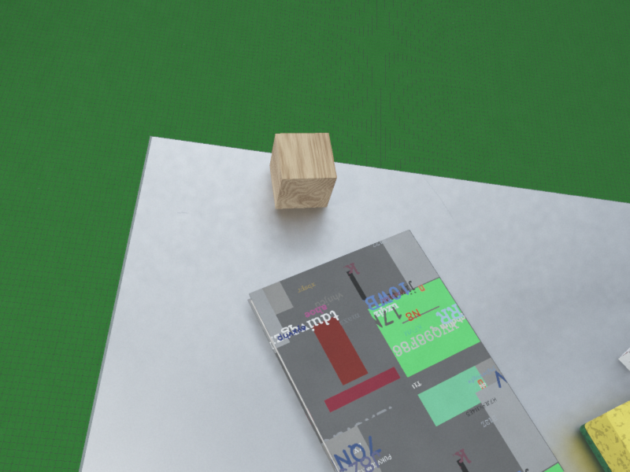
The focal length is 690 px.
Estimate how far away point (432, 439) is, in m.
0.44
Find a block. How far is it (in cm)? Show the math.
Position in the image: (302, 170)
Endpoints: (301, 133), (304, 207)
Span in the image = √((304 − 301)² + (207 − 133)²) = 74 px
Real span ≈ 5.4 cm
Distance = focal length × real span ÷ span in the image = 690 × 5.4 ÷ 74 = 50.4 cm
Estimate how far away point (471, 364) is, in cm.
46.8
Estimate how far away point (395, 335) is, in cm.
46.9
